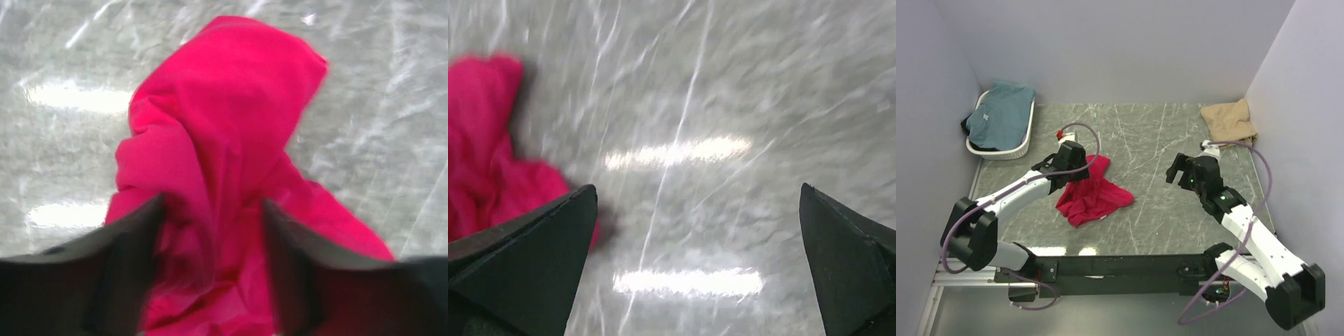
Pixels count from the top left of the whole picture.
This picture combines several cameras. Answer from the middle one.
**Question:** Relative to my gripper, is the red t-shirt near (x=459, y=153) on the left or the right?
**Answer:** Left.

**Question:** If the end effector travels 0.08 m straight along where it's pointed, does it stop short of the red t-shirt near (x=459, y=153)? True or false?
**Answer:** True.

